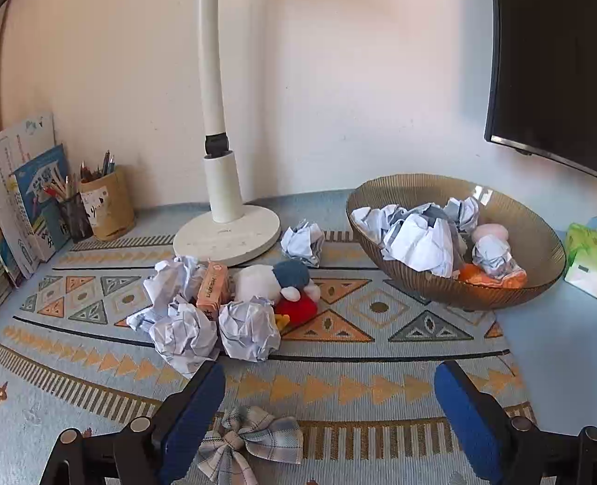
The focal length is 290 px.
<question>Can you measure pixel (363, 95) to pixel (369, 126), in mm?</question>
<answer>Best guess: 50 mm.</answer>
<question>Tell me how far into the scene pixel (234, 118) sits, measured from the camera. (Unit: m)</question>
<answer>Pixel (234, 118) sits about 0.416 m away.</answer>
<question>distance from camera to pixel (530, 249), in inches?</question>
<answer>Roughly 11.0 in.</answer>
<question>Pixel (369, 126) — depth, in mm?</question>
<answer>It's 398 mm away.</answer>
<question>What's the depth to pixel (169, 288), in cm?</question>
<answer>Approximately 24.3 cm.</answer>
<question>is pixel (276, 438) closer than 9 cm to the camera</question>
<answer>No</answer>
